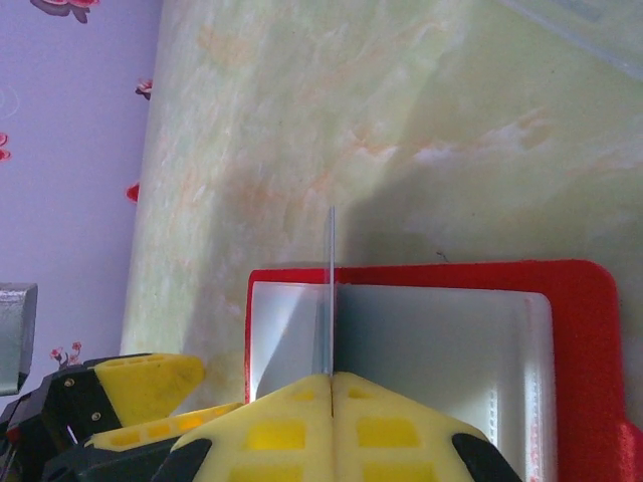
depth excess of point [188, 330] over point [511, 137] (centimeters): 19.8
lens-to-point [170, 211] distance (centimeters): 38.4
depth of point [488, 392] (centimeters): 8.6
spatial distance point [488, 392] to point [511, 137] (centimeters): 6.2
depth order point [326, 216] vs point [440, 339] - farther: point [326, 216]
